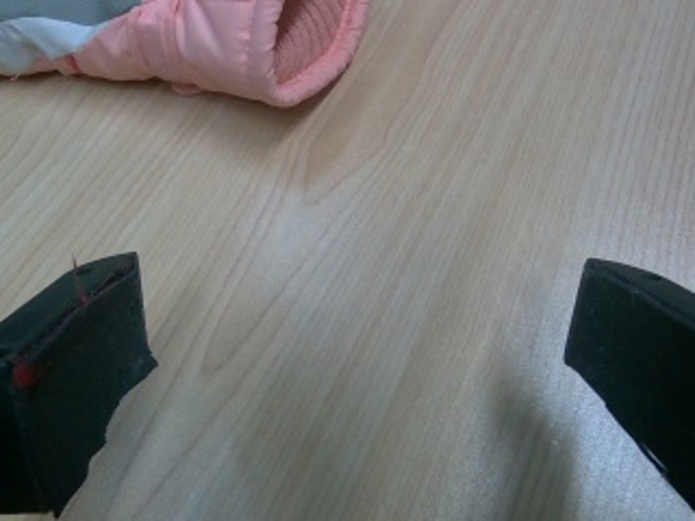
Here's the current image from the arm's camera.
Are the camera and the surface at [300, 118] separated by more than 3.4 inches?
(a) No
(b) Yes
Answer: b
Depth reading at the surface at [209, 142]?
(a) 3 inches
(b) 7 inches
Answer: b
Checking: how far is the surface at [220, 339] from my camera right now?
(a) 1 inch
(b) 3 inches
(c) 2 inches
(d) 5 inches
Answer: d
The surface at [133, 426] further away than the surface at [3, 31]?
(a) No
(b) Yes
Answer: a
